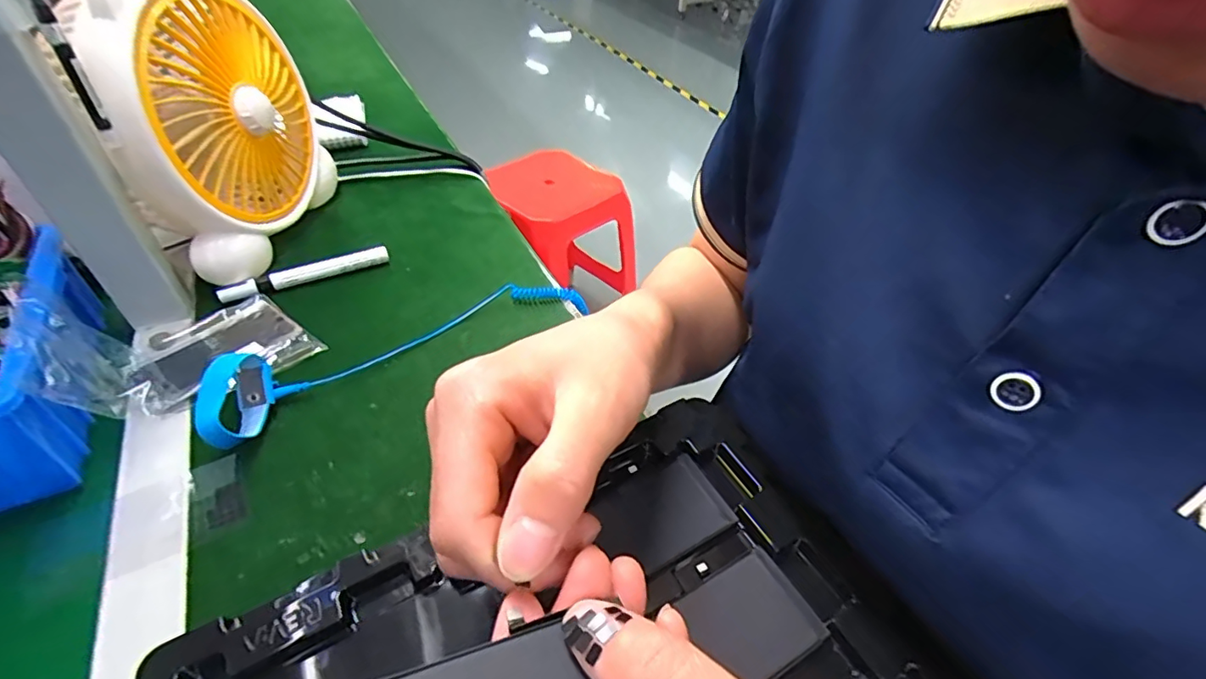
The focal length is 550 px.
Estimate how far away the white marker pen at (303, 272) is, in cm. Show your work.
Edges: (217, 297), (388, 253)
True size across the view ≈ 16.0 cm
Size in pixels = √((388 - 217)² + (297 - 253)²) = 177 px
Depth = focal length × true size / size in pixels = 550 × 16.0 / 177 = 49.7 cm
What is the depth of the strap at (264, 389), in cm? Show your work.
Edges: (195, 431), (573, 288)
True size across the view ≈ 31.7 cm
Size in pixels = √((573 - 195)² + (431 - 288)²) = 404 px
Depth = focal length × true size / size in pixels = 550 × 31.7 / 404 = 43.2 cm
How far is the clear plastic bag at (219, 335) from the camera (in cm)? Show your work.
Edges: (125, 395), (301, 326)
True size across the view ≈ 14.7 cm
Size in pixels = √((301 - 125)² + (395 - 326)²) = 189 px
Depth = focal length × true size / size in pixels = 550 × 14.7 / 189 = 42.8 cm
